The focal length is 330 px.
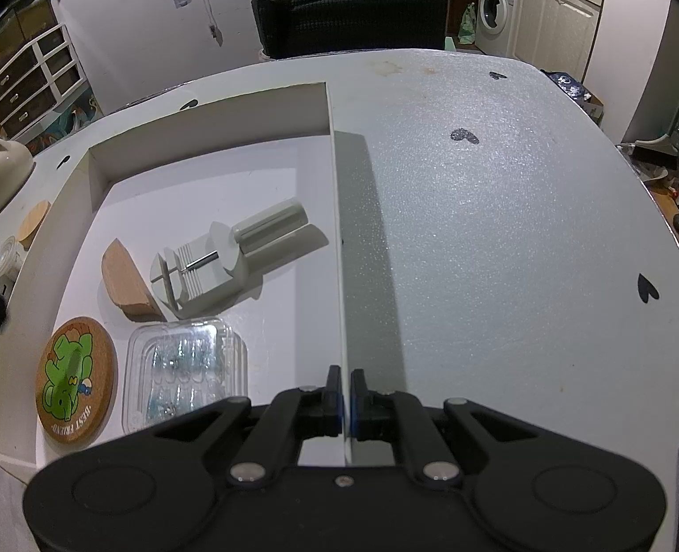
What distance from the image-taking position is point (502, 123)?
282 mm

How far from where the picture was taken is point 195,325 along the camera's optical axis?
18.9 cm

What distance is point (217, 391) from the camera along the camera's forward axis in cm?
16.5

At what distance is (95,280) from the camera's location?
0.22m

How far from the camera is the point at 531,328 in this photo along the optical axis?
0.17 m

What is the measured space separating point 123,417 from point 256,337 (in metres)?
0.10

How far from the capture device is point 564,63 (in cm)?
123.6

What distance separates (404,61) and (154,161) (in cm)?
34.0

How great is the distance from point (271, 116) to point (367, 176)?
110 mm

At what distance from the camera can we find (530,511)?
1.47 inches

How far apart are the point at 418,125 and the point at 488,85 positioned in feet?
0.51

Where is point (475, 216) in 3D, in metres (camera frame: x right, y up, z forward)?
(0.096, 0.044, 0.218)

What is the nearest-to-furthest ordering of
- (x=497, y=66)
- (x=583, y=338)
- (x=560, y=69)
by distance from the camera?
(x=583, y=338) < (x=497, y=66) < (x=560, y=69)

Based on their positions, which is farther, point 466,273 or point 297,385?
point 466,273

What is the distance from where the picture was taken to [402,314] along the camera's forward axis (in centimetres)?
18.3

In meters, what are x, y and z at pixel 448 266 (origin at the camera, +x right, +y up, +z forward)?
(0.067, 0.006, 0.197)

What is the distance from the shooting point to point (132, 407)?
0.16m

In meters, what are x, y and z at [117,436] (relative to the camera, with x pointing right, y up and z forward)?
(-0.140, -0.097, 0.153)

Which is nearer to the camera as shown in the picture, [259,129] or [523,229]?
[523,229]

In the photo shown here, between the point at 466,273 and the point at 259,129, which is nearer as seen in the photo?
the point at 466,273

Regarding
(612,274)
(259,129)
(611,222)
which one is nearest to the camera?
(612,274)

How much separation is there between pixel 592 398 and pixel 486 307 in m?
0.09

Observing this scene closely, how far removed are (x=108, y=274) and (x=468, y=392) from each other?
25.5 centimetres
